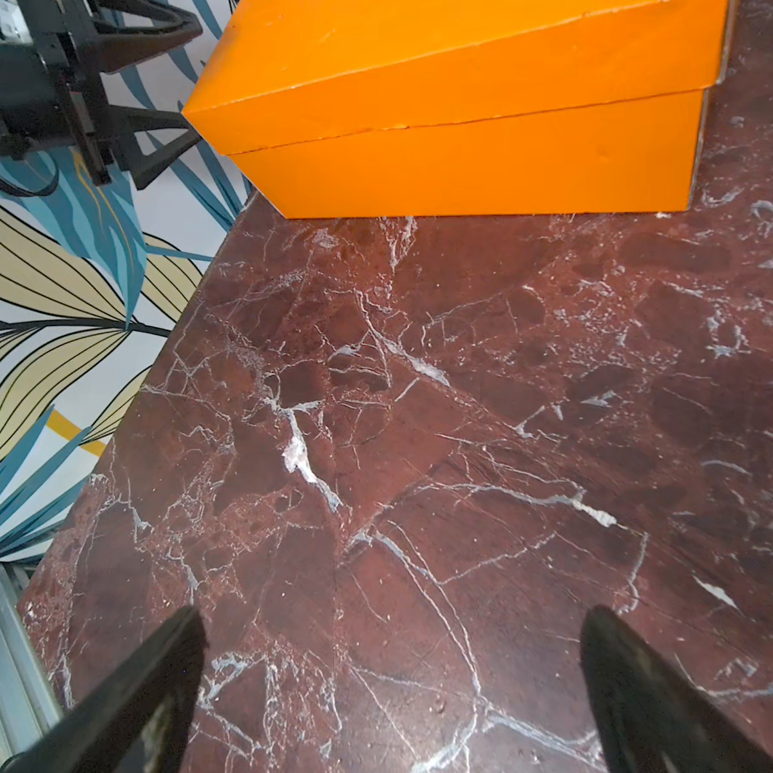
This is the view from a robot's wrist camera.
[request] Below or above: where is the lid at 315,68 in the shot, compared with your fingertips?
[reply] The lid at 315,68 appears above the fingertips in the shot.
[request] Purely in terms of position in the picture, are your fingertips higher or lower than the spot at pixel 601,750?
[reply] The fingertips are higher in the picture.
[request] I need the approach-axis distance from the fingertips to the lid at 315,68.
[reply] 24.9cm in the pointing direction.
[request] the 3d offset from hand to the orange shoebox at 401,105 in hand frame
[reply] About 0.5cm right, 10.8cm up and 22.6cm forward.
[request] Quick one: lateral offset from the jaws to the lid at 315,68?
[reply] Around 4.7cm left.
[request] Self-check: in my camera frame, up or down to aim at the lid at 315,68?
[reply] That's a move up.
